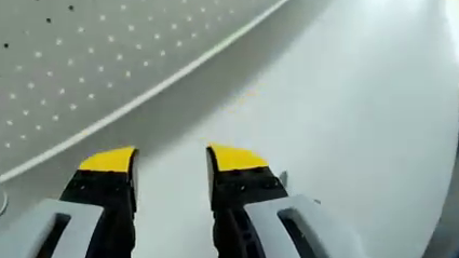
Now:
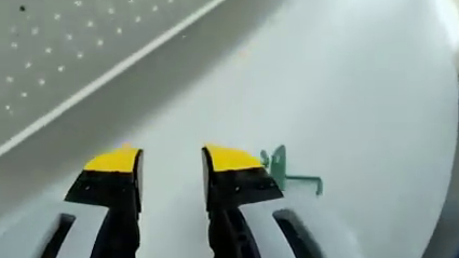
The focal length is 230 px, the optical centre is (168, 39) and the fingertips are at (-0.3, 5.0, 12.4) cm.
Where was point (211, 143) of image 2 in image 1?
[217, 143]
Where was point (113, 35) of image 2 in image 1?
[134, 50]
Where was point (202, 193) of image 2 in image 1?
[207, 193]
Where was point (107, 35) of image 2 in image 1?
[127, 50]
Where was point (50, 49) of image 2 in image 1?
[72, 60]
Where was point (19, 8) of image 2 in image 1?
[46, 19]
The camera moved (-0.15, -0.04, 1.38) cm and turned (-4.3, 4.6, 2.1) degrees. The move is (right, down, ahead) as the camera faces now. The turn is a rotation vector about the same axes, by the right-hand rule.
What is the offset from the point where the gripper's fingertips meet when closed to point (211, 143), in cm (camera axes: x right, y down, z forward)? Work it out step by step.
In image 1: (217, 143)
Lens distortion: too large to triangulate
Depth ≈ 17.3 cm
Right of the camera ≈ 3.6 cm
Down from the camera ≈ 8.5 cm
Offset = (right, down, depth) - fingertips = (3.6, 8.5, 17.3) - (-0.3, 5.0, 12.4) = (3.9, 3.5, 4.9) cm
Is that point where the fingertips would close? no
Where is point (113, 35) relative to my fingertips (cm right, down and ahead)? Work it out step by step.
In image 1: (134, 50)
Lens distortion: small
Without the rotation = (134, 50) rotated by (4.3, -4.6, -2.1) degrees = (115, 34)
Disparity in x = 115 - 113 = 2 px, too small to triangulate
Depth ≈ 24.9 cm
Right of the camera = (x - centre x) * depth / focal length = (113 - 168) * 24.9 / 230 = -6.0 cm
Down from the camera = (y - centre y) * depth / focal length = (35 - 39) * 24.9 / 230 = -0.4 cm
Offset = (right, down, depth) - fingertips = (-6.0, -0.4, 24.9) - (-0.3, 5.0, 12.4) = (-5.7, -5.4, 12.5) cm
Is that point where the fingertips would close? no
